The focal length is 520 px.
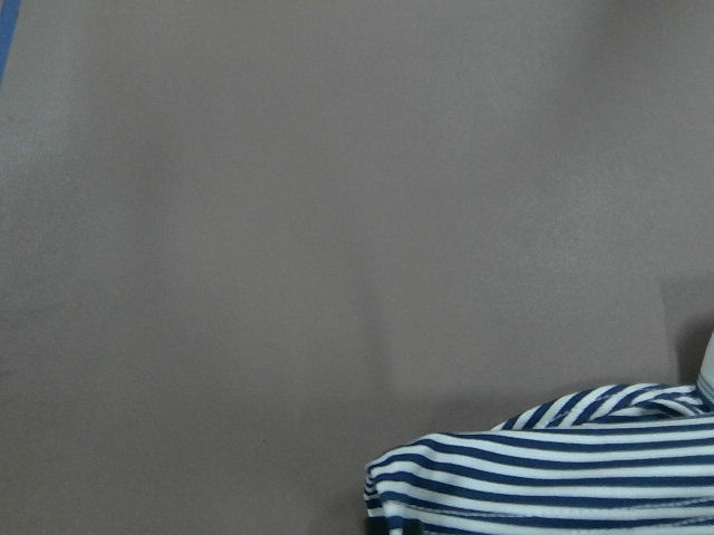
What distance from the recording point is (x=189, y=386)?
0.669 ft

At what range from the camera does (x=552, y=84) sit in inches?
9.92

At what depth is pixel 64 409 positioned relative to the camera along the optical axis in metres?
0.20

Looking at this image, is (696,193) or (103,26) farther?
(103,26)

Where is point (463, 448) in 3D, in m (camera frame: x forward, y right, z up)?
(0.187, 0.038, -0.064)

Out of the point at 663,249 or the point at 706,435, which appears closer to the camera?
the point at 706,435

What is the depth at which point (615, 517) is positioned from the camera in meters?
0.18

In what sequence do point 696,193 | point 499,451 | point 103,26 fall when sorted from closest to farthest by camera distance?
point 499,451, point 696,193, point 103,26

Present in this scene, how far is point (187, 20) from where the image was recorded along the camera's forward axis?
26.2 cm

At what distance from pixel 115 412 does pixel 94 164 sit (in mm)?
112

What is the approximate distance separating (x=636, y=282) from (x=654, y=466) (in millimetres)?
75

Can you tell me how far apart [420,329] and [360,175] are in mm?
75

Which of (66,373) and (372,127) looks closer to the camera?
(66,373)

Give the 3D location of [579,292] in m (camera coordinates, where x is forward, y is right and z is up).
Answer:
(0.218, 0.093, -0.009)

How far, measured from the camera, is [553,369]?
0.679 ft

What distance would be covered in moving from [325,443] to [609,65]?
22.4cm

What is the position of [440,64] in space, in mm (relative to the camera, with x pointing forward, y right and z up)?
(255, 41, 102)

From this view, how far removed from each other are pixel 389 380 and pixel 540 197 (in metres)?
0.11

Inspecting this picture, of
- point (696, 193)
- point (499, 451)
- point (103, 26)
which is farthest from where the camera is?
point (103, 26)

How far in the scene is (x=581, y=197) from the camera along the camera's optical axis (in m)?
0.23

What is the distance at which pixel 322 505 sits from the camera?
190 millimetres

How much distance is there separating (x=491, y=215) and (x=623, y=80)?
0.10 meters

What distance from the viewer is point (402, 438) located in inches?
7.79
